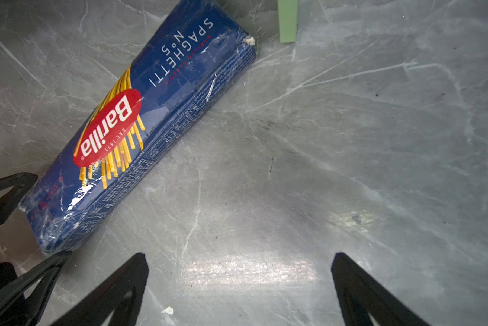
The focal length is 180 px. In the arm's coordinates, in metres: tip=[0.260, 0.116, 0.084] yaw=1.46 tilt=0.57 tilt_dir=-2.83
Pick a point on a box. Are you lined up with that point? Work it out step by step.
Box: pixel (134, 127)
Going straight down, the gripper lands at: (260, 221)
Gap right in the image ≈ -0.101 m
Gap up in the image ≈ 0.078 m
Image right, in the arm's axes = (cos(yaw), sin(yaw)) = (cos(1.46), sin(1.46)) = (0.111, 0.994)
Image up, in the arm's axes = (-sin(yaw), cos(yaw)) = (-0.994, 0.111)
Move = gap right × image right + gap up × image up = -0.101 × (0.111, 0.994) + 0.078 × (-0.994, 0.111) = (-0.089, -0.092) m
New position = tip + move = (0.260, 0.116) + (-0.089, -0.092) = (0.171, 0.024) m
Distance to move = √((-0.089)² + (-0.092)²) = 0.128 m
Lined up (within 0.02 m)? 0.128 ≥ 0.02, so no
